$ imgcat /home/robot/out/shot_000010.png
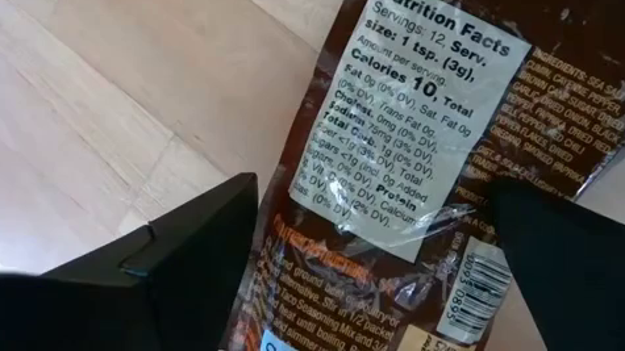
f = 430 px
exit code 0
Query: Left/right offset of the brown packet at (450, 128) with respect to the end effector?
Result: right by 15 mm
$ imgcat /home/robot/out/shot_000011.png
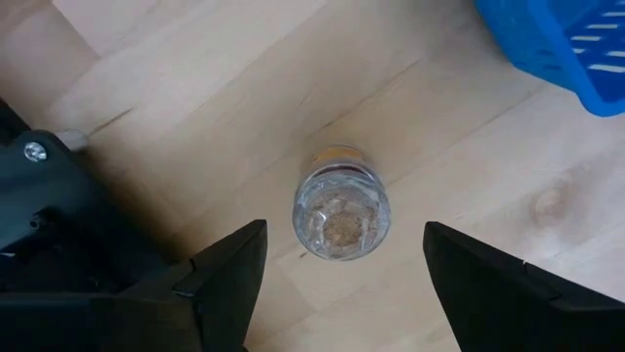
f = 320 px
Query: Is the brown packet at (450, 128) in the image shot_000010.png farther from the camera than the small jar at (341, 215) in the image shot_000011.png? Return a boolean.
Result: false
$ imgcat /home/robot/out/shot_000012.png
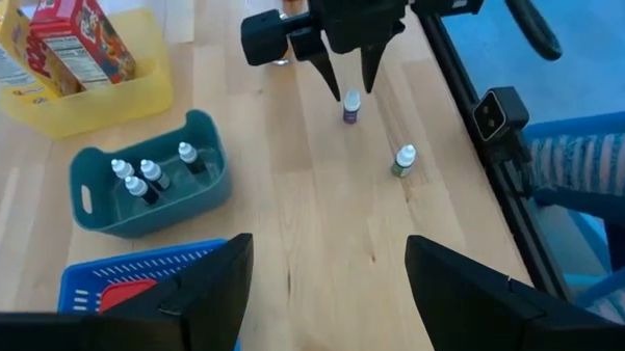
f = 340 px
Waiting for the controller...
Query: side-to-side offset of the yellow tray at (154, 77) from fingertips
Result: left by 177 mm
